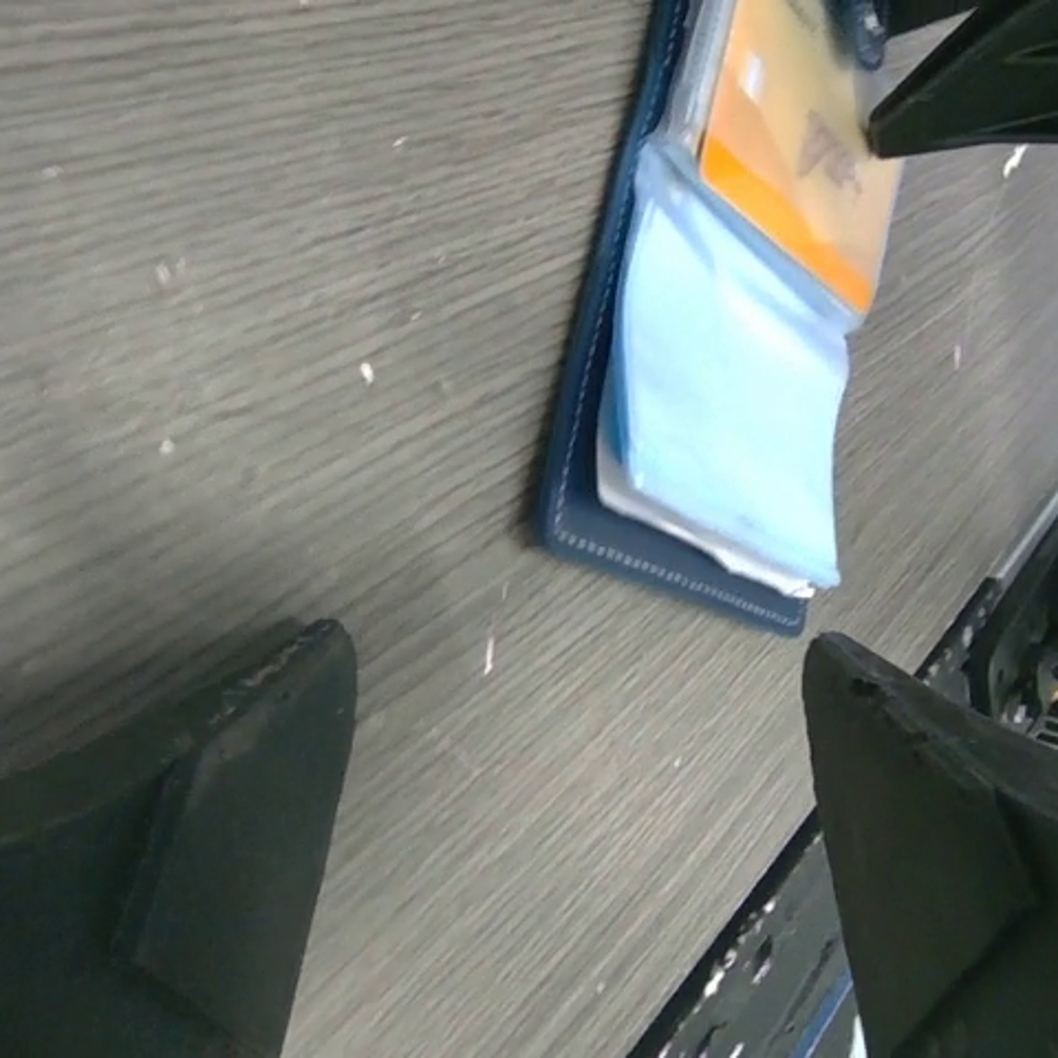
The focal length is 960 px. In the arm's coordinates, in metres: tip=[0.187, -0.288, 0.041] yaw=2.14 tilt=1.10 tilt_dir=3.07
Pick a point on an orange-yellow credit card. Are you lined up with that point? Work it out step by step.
Orange-yellow credit card: pixel (787, 166)
Spot straight below the gripper: (446, 627)
Error right in the image ≈ 0.084 m
Error up in the image ≈ 0.095 m
Image right, in the arm's axes = (cos(yaw), sin(yaw)) = (cos(2.14), sin(2.14)) = (-0.539, 0.842)
Image up, in the arm's axes = (-sin(yaw), cos(yaw)) = (-0.842, -0.539)
Move = error right × image right + error up × image up = 0.084 × (-0.539, 0.842) + 0.095 × (-0.842, -0.539) = (-0.125, 0.020) m
New position = tip + move = (0.187, -0.288) + (-0.125, 0.020) = (0.062, -0.268) m
Length of the move = √((-0.125)² + 0.020²) = 0.127 m
Lined up (within 0.02 m)? 0.127 ≥ 0.02, so no
